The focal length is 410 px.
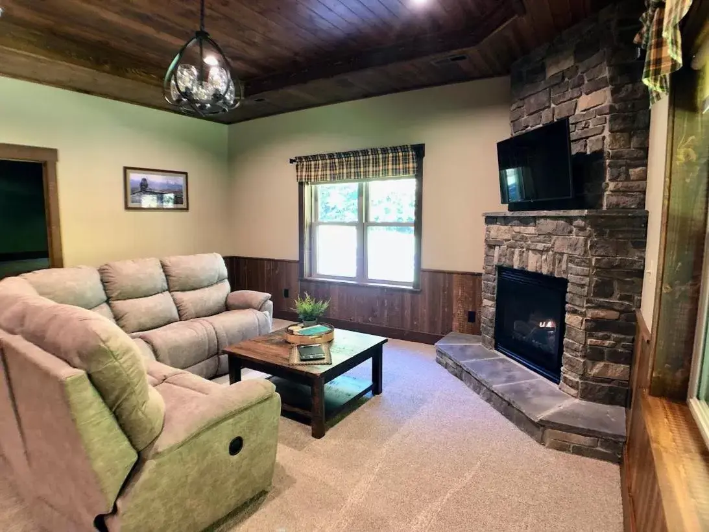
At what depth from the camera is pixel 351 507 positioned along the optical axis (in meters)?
2.06

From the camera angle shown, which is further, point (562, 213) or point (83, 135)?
point (83, 135)

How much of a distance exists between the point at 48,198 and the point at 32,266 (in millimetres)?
1658

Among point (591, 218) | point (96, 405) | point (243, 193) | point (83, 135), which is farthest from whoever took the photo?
point (243, 193)

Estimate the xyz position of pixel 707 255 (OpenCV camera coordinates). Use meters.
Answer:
(1.26, -0.04, 1.48)

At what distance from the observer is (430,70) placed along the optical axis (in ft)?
12.9

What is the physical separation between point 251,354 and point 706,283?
99.7 inches

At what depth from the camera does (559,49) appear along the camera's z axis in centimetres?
323

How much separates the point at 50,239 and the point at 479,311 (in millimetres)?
4616

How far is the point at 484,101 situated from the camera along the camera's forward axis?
4152 mm

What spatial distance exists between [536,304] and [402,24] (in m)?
2.53

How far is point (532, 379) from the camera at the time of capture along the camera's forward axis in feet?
10.4

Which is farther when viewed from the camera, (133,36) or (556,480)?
(133,36)

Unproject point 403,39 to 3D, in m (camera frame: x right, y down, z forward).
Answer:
(0.43, -1.97, 3.59)

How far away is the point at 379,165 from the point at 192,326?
263 cm

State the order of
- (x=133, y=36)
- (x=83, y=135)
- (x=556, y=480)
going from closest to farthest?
1. (x=556, y=480)
2. (x=133, y=36)
3. (x=83, y=135)

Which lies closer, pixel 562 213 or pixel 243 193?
pixel 562 213

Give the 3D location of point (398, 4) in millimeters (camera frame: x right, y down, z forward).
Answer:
(318, -1888, 2982)

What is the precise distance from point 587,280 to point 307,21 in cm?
283

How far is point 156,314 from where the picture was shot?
144 inches

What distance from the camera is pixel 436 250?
15.0 ft

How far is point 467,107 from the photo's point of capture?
13.9 ft

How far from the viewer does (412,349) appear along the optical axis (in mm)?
4500
